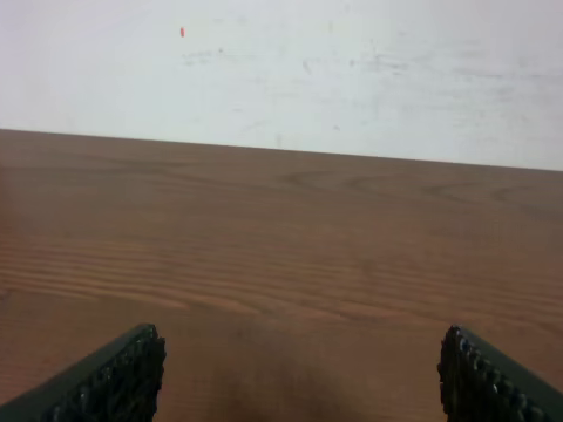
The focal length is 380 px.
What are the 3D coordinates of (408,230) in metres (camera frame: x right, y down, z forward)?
(0.144, 0.022, 0.423)

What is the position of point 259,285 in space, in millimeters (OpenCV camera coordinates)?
(-19, 67, 344)

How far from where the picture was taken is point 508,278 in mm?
360

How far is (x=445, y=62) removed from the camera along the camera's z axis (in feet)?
1.693

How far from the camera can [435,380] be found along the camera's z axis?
0.265m

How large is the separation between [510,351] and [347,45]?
0.417m

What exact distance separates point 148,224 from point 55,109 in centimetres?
31.9

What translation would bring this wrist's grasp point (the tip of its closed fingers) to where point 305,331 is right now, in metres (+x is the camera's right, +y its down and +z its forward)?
(0.014, 0.061, 0.205)

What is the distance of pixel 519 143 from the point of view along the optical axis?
1.852 ft

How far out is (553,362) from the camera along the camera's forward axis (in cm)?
27.8

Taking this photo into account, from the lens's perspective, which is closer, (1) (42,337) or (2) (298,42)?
(1) (42,337)

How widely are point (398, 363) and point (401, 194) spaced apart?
26.7 centimetres

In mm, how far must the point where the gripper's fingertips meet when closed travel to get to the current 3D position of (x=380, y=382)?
200

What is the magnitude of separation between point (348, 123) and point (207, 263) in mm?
323

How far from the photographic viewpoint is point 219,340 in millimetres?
291

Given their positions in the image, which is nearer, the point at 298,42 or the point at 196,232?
the point at 196,232

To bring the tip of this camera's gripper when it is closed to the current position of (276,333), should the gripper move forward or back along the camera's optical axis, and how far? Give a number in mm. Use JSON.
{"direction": "forward", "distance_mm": 204}

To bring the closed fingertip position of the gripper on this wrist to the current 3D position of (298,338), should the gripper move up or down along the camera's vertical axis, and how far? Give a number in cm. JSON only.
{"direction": "down", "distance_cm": 6.5}

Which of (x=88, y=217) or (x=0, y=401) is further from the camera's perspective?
(x=88, y=217)

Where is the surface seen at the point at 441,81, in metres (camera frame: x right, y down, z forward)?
(0.229, -0.185, 0.529)

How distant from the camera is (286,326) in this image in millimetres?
305

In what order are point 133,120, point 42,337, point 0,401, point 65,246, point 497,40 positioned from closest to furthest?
point 0,401, point 42,337, point 65,246, point 497,40, point 133,120

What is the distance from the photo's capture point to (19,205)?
44.3 cm

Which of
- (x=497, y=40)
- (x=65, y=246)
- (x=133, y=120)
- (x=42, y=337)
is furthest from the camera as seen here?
(x=133, y=120)

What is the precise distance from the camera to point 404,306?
1.066 feet

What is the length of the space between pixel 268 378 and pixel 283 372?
0.038 ft

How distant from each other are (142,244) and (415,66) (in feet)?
1.390
